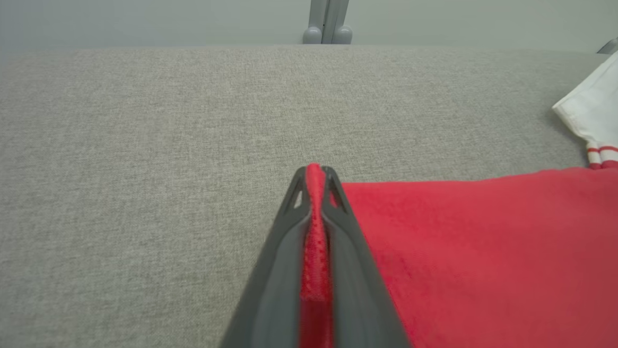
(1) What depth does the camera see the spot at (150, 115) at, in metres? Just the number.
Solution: 0.170
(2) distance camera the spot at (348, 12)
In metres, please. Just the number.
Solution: 0.499
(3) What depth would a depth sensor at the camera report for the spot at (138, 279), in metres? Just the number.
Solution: 0.117
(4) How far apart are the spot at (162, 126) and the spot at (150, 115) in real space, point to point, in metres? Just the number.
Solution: 0.015
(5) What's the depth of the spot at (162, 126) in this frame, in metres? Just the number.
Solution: 0.165
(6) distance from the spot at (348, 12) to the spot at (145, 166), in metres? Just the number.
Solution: 0.506
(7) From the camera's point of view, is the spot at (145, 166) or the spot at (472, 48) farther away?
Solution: spot at (472, 48)
